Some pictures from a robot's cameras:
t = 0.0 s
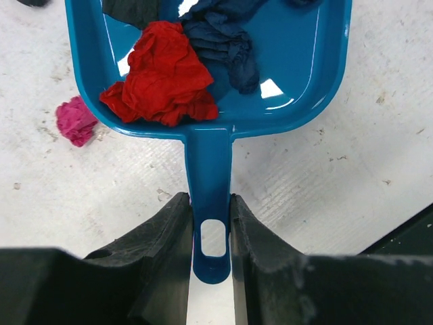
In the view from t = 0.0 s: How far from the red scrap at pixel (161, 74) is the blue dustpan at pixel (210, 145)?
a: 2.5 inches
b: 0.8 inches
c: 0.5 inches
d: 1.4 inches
d
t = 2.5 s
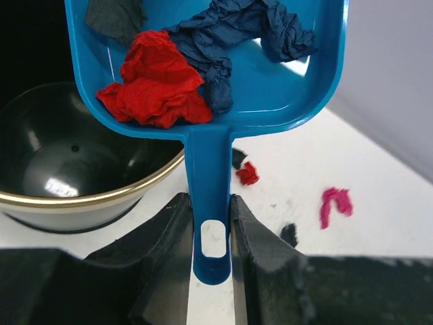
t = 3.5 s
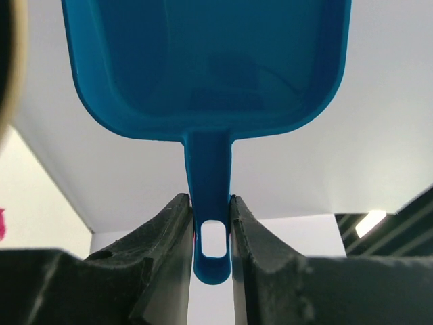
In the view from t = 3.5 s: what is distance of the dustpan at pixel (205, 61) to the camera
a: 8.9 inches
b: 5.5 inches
b
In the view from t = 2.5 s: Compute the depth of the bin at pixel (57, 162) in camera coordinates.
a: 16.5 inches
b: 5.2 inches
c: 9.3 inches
a
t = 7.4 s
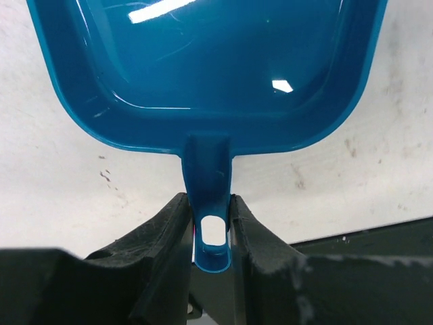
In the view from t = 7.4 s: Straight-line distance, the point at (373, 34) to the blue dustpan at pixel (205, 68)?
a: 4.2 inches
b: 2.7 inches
b
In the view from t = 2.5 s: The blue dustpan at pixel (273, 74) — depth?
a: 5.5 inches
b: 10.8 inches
a
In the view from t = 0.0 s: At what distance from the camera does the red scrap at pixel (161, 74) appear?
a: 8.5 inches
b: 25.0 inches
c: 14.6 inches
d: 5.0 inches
d
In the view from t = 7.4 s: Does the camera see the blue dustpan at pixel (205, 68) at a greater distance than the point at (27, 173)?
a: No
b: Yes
a
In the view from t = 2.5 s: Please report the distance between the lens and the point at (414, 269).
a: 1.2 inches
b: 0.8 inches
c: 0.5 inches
a
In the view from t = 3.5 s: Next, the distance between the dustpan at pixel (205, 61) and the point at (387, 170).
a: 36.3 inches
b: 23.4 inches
a
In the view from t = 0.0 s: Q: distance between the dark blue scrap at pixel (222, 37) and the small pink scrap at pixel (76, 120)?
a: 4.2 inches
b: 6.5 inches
b
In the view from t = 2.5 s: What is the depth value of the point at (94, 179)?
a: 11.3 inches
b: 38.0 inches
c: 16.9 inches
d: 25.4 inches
c
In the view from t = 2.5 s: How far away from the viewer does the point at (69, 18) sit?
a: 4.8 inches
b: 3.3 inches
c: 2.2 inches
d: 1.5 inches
a
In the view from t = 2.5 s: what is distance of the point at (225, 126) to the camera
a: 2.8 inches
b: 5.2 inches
b
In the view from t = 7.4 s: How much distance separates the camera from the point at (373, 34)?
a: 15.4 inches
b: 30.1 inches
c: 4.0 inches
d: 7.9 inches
c
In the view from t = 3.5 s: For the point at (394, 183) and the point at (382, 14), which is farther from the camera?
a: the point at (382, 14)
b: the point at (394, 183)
b
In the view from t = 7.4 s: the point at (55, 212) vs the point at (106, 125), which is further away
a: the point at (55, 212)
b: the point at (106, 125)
a
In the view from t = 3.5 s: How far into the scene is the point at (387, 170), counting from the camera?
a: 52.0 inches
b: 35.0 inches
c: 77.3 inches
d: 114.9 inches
b
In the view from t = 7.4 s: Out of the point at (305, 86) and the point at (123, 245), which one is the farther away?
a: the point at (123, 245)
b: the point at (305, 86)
b
